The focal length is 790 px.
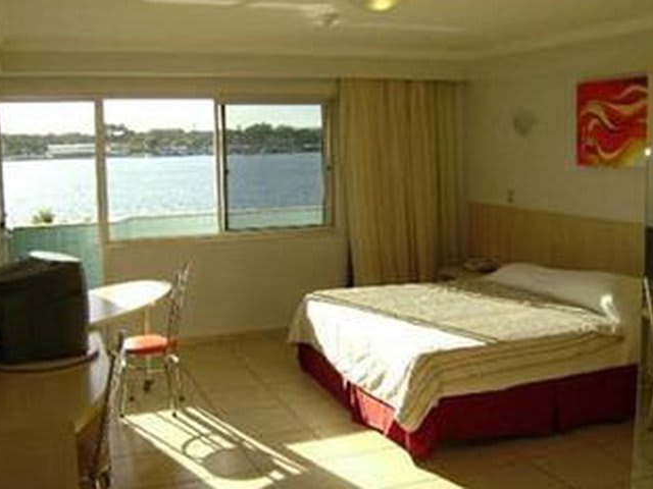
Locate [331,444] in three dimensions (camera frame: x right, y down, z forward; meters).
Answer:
(0.02, 1.05, 4.11)

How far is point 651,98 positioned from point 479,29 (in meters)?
1.41

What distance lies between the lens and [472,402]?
13.1 feet

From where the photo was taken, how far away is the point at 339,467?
12.5 ft

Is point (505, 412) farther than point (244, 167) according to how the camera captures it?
No

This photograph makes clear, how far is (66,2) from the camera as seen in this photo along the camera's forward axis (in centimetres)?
383

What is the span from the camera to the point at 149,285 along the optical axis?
4.89 m

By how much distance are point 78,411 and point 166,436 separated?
1.75m

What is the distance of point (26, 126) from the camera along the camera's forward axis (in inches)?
225

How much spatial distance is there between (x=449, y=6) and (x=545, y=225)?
2225 millimetres

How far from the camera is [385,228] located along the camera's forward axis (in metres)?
6.47

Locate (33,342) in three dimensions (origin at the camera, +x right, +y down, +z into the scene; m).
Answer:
(-1.15, 0.39, 3.09)

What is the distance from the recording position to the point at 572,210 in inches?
218

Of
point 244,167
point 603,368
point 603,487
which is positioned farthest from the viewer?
point 244,167

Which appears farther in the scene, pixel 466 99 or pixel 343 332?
pixel 466 99

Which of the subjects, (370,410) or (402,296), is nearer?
(370,410)

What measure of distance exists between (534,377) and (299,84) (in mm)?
3191

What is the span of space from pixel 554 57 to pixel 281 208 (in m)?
2.42

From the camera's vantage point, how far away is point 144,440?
13.8ft

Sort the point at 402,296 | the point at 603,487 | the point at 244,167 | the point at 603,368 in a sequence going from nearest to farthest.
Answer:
the point at 603,487 < the point at 603,368 < the point at 402,296 < the point at 244,167

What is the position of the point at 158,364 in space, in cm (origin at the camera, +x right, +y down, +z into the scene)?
(-115, 82, 540)

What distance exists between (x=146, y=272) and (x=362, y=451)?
8.80ft

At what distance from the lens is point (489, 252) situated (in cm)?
647
